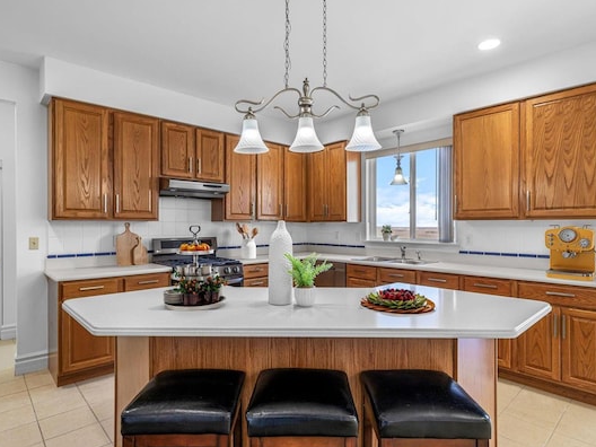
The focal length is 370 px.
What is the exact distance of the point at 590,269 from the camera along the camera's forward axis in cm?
291

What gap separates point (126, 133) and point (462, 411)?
139 inches

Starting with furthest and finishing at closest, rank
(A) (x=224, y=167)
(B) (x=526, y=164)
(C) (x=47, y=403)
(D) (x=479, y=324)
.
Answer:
(A) (x=224, y=167), (B) (x=526, y=164), (C) (x=47, y=403), (D) (x=479, y=324)

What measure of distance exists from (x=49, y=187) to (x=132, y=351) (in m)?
2.16

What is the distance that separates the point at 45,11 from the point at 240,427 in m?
2.90

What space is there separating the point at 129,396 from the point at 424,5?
116 inches

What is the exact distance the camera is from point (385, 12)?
8.19 feet

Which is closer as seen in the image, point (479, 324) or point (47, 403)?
point (479, 324)

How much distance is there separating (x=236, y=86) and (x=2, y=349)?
373 cm

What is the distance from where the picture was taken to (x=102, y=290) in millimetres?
3113

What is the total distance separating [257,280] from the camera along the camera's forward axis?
4181 mm

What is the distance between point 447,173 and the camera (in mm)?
4195

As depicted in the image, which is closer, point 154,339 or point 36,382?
point 154,339

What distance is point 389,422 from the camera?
4.33 ft

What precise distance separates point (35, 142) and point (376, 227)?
3.92 m

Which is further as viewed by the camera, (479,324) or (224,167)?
(224,167)

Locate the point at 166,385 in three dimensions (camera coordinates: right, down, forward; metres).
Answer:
(-0.54, 0.66, 1.47)

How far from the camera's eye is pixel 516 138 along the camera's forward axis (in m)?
3.28

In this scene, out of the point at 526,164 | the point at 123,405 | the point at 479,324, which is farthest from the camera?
the point at 526,164

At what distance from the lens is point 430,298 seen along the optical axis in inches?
81.4

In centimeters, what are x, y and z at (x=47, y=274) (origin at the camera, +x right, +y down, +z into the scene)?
(-221, 45, 319)

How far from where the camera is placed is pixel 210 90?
12.9 feet

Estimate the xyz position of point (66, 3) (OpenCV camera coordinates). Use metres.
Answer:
(-1.52, -1.43, 2.38)
